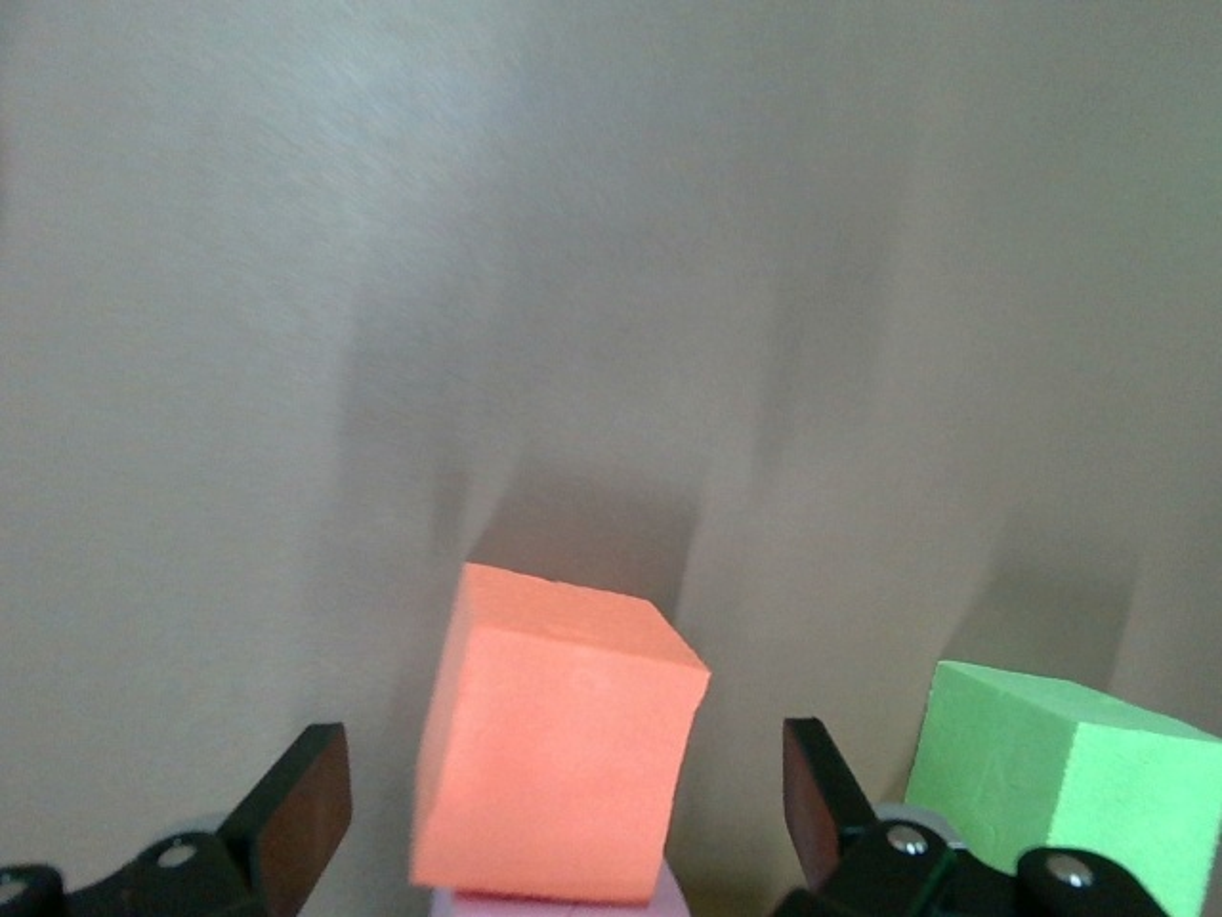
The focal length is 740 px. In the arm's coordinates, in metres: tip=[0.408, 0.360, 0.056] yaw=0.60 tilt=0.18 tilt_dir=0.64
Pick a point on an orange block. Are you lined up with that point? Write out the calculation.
Orange block: at (569, 688)
Going straight down, the gripper lands at: (563, 719)
Gap right in the image ~ 0.001 m
Gap up in the image ~ 0.007 m
Image right, in the arm's axes = (cos(yaw), sin(yaw)) = (cos(0.60), sin(0.60)) = (0.825, 0.565)
Image up, in the arm's axes = (-sin(yaw), cos(yaw)) = (-0.565, 0.825)
Move = gap right * image right + gap up * image up = 0.001 * (0.825, 0.565) + 0.007 * (-0.565, 0.825) = (-0.003, 0.006) m
Goal = tip + move = (0.408, 0.360) + (-0.003, 0.006) = (0.405, 0.366) m
Length of the move = sqrt((-0.003)**2 + 0.006**2) = 0.007 m
Lined up (within 0.02 m)? 0.007 < 0.02, so yes
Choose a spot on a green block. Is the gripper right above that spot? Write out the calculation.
Green block: at (1028, 759)
Going straight down, the gripper lands at: (563, 719)
Gap right in the image ~ 0.140 m
Gap up in the image ~ -0.036 m
Image right, in the arm's axes = (cos(yaw), sin(yaw)) = (cos(0.60), sin(0.60)) = (0.825, 0.565)
Image up, in the arm's axes = (-sin(yaw), cos(yaw)) = (-0.565, 0.825)
Move = gap right * image right + gap up * image up = 0.140 * (0.825, 0.565) + (-0.036) * (-0.565, 0.825) = (0.136, 0.049) m
Goal = tip + move = (0.408, 0.360) + (0.136, 0.049) = (0.544, 0.409) m
Length of the move = sqrt(0.136**2 + 0.049**2) = 0.145 m
Lined up (within 0.02 m)? 0.145 >= 0.02, so no
